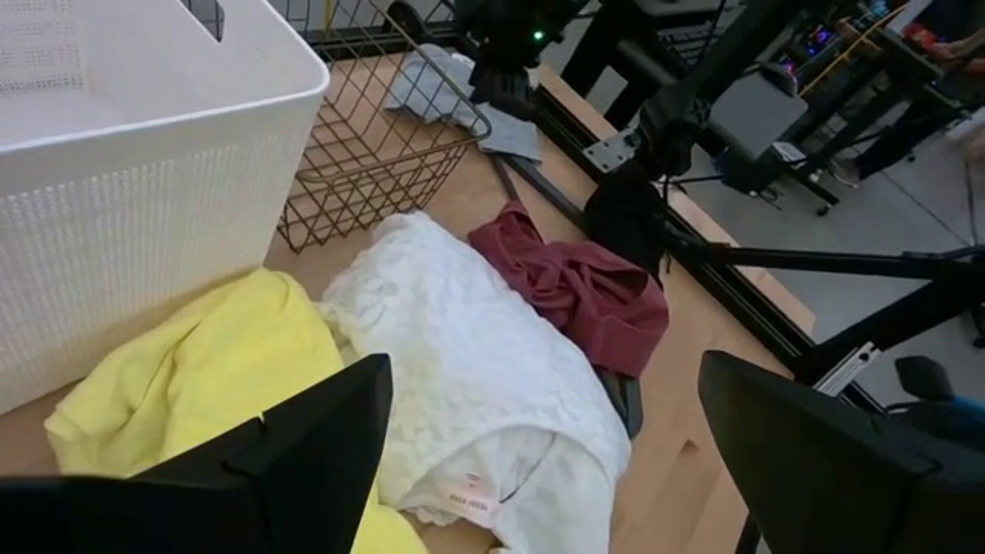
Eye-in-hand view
> The yellow cloth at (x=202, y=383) sideways from the fingers: how far? Measure in centimetres. Number only. Use signs: + is right.
-18.9
> If the gripper moves 40 cm in the direction it points, is it still short of the yellow cloth, or not?
nope
> Does the hand have to go higher or lower in its camera image to point at the yellow cloth?
down
